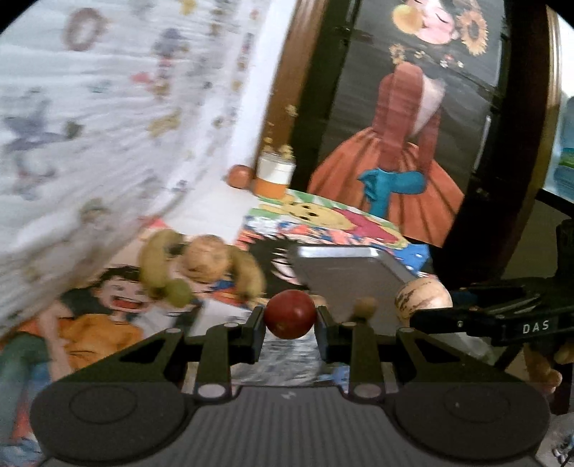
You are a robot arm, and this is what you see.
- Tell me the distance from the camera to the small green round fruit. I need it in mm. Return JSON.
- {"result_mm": 233}
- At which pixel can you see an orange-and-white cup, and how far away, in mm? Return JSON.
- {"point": [274, 176], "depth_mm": 595}
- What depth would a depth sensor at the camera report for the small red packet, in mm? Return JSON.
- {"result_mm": null}
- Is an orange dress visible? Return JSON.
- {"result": true}
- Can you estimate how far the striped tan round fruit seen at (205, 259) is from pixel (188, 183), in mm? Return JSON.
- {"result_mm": 183}
